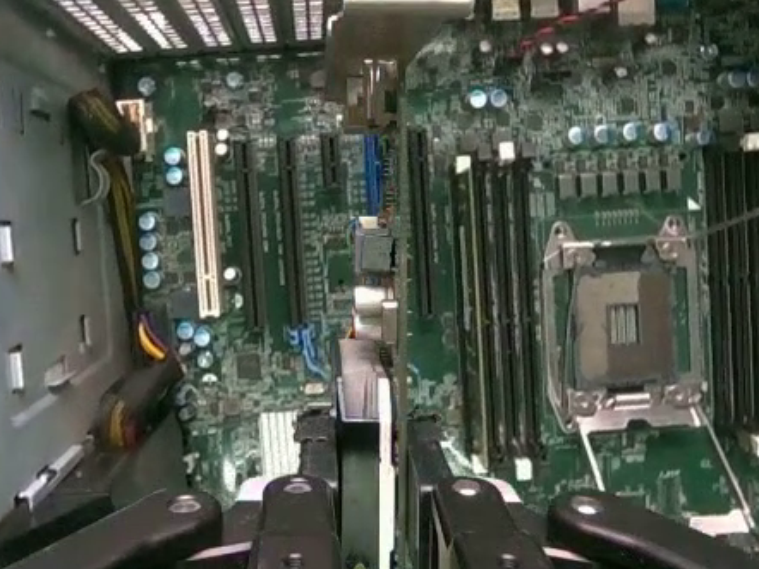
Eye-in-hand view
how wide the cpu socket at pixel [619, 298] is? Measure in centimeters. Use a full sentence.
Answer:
Width-wise, the cpu socket at pixel [619, 298] comes in at 7.7 centimeters.
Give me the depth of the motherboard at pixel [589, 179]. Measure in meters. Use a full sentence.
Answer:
From the viewpoint of this photo, the motherboard at pixel [589, 179] is 0.320 meters away.
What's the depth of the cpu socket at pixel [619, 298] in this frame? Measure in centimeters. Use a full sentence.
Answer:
Along the camera's viewing axis, the cpu socket at pixel [619, 298] is 32.7 centimeters out.
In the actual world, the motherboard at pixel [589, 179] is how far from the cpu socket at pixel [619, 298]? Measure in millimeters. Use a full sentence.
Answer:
Between the motherboard at pixel [589, 179] and the cpu socket at pixel [619, 298], the distance is 60 millimeters.
